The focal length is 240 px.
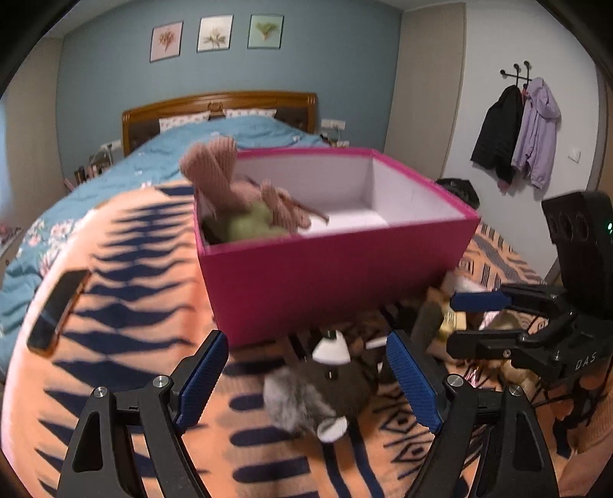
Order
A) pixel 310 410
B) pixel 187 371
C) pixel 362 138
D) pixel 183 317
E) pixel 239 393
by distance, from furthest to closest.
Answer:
1. pixel 362 138
2. pixel 183 317
3. pixel 239 393
4. pixel 310 410
5. pixel 187 371

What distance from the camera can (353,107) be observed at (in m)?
1.88

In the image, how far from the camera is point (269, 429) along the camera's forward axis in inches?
5.61

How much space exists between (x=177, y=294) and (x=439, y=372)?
23.5 centimetres

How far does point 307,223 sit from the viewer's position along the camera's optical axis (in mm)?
292

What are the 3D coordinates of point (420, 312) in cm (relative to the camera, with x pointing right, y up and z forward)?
(9.9, -3.7, 19.1)

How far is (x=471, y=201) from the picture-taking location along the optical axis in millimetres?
1303

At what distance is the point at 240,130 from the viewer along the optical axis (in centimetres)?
140.1

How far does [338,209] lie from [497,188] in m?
1.50

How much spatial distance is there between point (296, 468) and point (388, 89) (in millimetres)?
2731

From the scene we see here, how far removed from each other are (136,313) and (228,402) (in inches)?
5.47

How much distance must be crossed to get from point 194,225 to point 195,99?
209.3 cm

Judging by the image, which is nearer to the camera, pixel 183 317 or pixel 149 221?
pixel 183 317

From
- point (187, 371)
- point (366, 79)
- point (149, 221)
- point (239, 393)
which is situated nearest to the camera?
point (187, 371)

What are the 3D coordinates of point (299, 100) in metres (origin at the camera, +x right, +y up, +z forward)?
(-0.077, 1.507, 1.703)

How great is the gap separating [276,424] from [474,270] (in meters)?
0.36

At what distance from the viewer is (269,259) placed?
5.59 inches

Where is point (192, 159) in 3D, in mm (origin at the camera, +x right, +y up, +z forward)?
(-93, 89, 159)

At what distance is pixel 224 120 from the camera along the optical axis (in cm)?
145.0

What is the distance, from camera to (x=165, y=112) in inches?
54.06

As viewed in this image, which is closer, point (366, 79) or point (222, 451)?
point (222, 451)

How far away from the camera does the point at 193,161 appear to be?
0.16m

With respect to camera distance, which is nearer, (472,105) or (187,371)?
(187,371)
